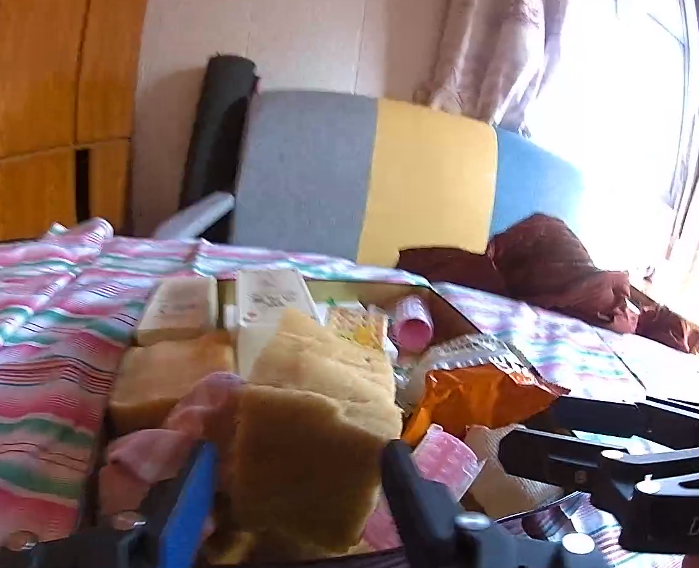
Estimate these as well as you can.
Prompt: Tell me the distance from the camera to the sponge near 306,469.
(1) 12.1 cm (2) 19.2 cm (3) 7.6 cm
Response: (1) 12.1 cm

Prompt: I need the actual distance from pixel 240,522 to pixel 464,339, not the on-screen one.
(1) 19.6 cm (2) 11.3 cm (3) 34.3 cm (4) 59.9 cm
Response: (1) 19.6 cm

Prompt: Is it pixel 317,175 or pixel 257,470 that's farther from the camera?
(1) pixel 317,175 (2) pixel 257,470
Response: (1) pixel 317,175

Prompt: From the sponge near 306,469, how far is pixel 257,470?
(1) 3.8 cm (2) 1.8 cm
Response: (2) 1.8 cm

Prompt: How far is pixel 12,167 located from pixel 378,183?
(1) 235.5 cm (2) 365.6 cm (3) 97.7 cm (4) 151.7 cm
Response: (3) 97.7 cm

